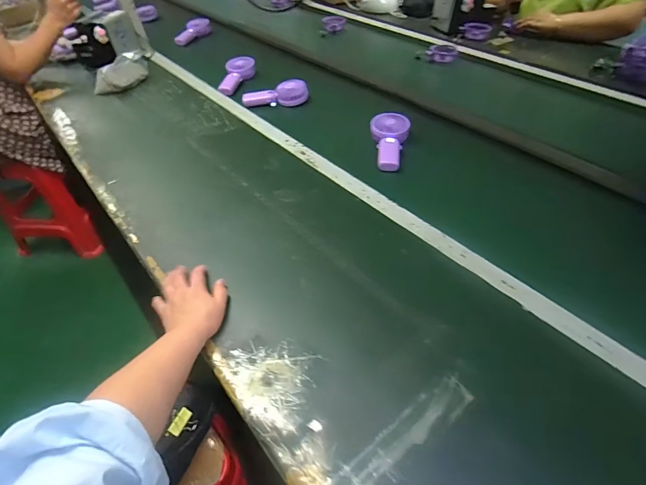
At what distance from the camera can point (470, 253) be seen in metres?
0.62

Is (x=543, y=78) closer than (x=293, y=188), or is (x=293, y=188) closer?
(x=293, y=188)

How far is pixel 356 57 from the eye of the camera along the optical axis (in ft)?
4.76

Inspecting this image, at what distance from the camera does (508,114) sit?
1120mm

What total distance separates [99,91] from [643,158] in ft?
4.74

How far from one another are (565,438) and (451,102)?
3.475 ft

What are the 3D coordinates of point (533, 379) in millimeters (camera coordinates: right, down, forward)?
(309, 201, 538)

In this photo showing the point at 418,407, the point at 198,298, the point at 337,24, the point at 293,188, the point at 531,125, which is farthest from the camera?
the point at 337,24

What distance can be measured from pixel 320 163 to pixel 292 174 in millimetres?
69

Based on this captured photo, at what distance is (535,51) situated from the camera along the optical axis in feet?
3.84

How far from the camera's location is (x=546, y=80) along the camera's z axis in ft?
3.32

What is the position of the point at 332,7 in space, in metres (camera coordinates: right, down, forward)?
(0.042, -0.989, 1.539)

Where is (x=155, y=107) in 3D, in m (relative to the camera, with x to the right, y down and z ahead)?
(-0.472, -0.382, 1.032)

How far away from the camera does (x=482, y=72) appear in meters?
1.14

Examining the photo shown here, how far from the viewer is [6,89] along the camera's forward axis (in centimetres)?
117.2

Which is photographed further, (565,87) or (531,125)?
(531,125)

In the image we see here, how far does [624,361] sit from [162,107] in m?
1.14

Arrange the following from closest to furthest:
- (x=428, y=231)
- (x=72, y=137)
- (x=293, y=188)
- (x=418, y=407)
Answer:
1. (x=418, y=407)
2. (x=428, y=231)
3. (x=293, y=188)
4. (x=72, y=137)

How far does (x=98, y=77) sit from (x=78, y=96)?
0.08m

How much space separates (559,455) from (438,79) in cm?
112.3

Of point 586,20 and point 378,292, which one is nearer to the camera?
point 378,292

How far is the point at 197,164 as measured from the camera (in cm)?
85.4

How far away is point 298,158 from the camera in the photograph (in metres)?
0.82
